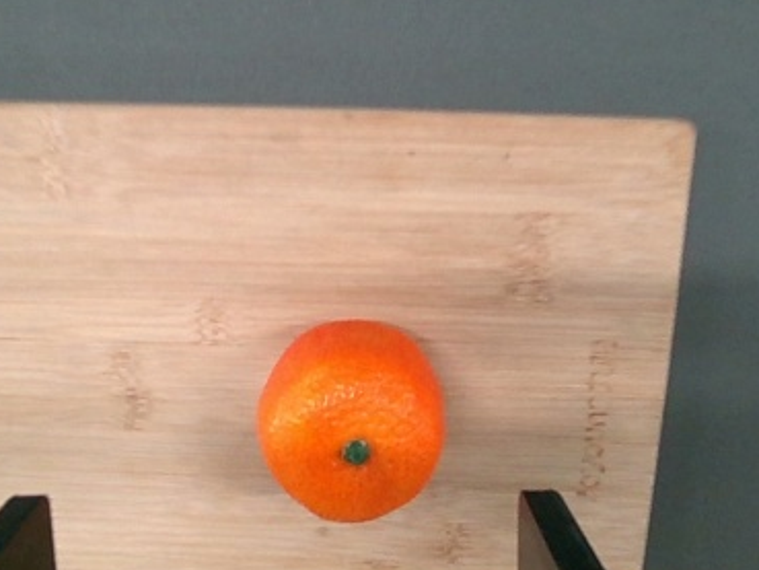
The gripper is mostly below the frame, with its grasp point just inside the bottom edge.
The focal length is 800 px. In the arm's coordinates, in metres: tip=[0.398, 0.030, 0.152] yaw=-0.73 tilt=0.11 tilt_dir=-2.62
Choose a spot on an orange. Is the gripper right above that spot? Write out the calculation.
Orange: at (348, 418)
Going straight down, the gripper lands at: (320, 364)
Gap right in the picture ~ 0.009 m
Gap up in the picture ~ -0.015 m
Picture right, in the arm's axes = (cos(yaw), sin(yaw)) = (cos(-0.73), sin(-0.73)) = (0.745, -0.667)
Picture up, in the arm's axes = (-sin(yaw), cos(yaw)) = (0.667, 0.745)
Move = gap right * picture right + gap up * picture up = 0.009 * (0.745, -0.667) + (-0.015) * (0.667, 0.745) = (-0.003, -0.017) m
Target = tip + move = (0.398, 0.030) + (-0.003, -0.017) = (0.395, 0.013) m
Distance to move = sqrt((-0.003)**2 + (-0.017)**2) = 0.017 m
Lined up (within 0.02 m)? 0.017 < 0.02, so yes
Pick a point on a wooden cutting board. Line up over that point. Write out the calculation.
Wooden cutting board: at (79, 285)
Going straight down, the gripper lands at: (320, 364)
Gap right in the picture ~ -0.097 m
Gap up in the picture ~ 0.019 m
Picture right, in the arm's axes = (cos(yaw), sin(yaw)) = (cos(-0.73), sin(-0.73)) = (0.745, -0.667)
Picture up, in the arm's axes = (-sin(yaw), cos(yaw)) = (0.667, 0.745)
Move = gap right * picture right + gap up * picture up = -0.097 * (0.745, -0.667) + 0.019 * (0.667, 0.745) = (-0.060, 0.079) m
Target = tip + move = (0.398, 0.030) + (-0.060, 0.079) = (0.338, 0.109) m
Distance to move = sqrt((-0.060)**2 + 0.079**2) = 0.099 m
Lined up to begin with (within 0.02 m)? 0.099 >= 0.02, so no
